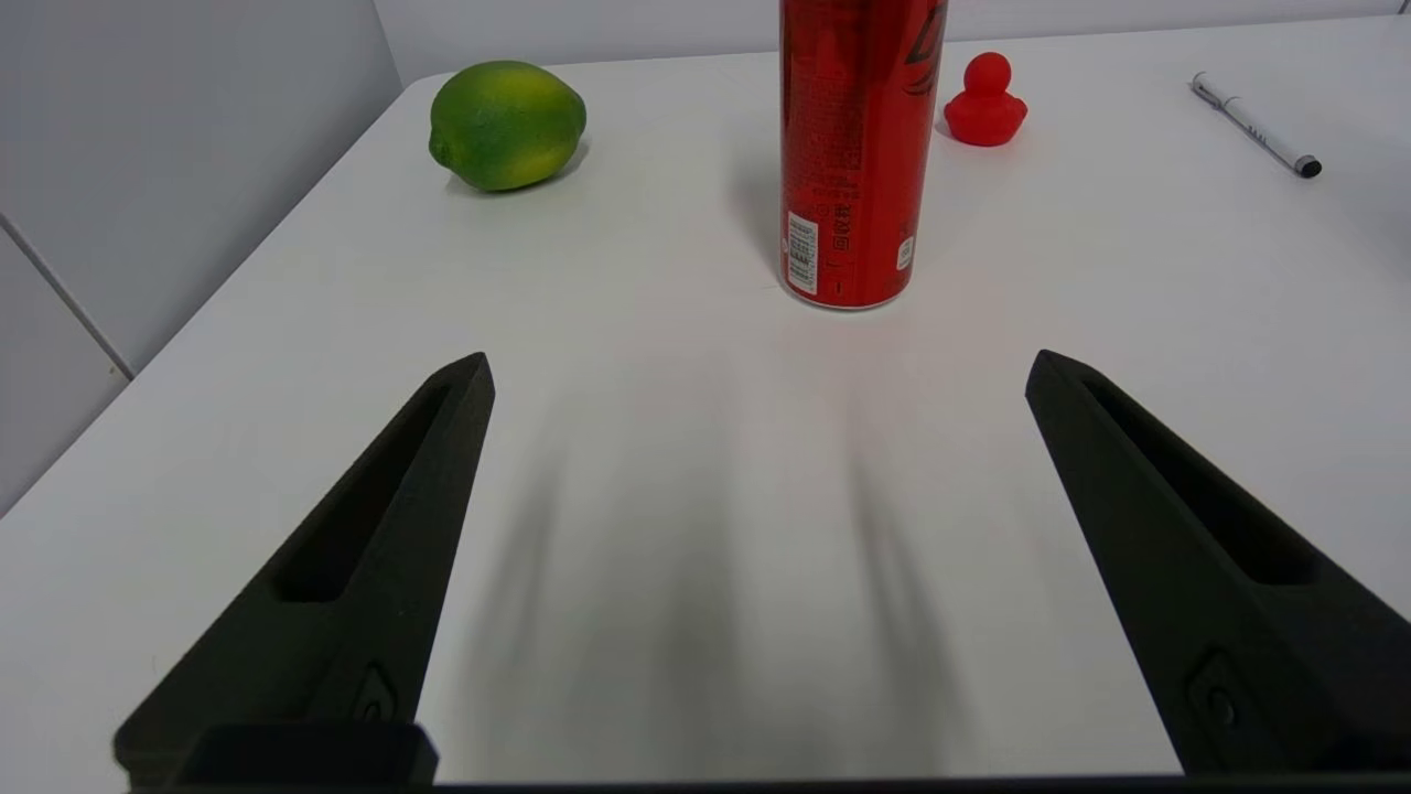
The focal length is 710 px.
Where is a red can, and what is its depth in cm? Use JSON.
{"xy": [860, 45], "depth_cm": 23.0}
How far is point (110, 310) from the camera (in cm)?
29.8
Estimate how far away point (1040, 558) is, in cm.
21.0
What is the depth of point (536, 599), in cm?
21.1
